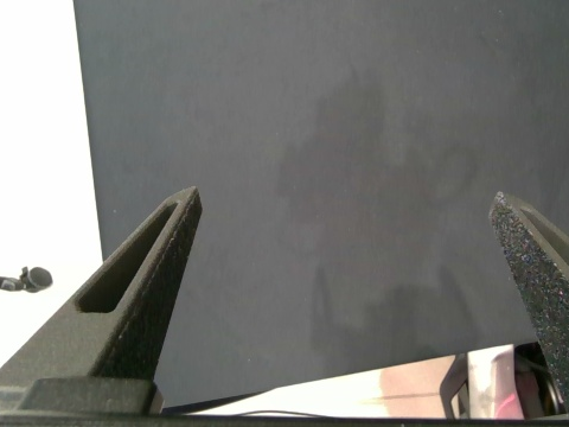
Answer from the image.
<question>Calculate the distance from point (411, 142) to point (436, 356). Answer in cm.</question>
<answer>Approx. 17.7 cm.</answer>
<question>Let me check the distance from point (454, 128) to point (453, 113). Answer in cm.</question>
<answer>Approx. 1.4 cm.</answer>
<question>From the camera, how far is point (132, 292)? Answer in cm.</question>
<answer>Approx. 8.2 cm.</answer>
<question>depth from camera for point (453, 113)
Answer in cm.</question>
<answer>Approx. 31.8 cm.</answer>
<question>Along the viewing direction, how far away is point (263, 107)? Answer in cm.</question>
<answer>Approx. 36.8 cm.</answer>
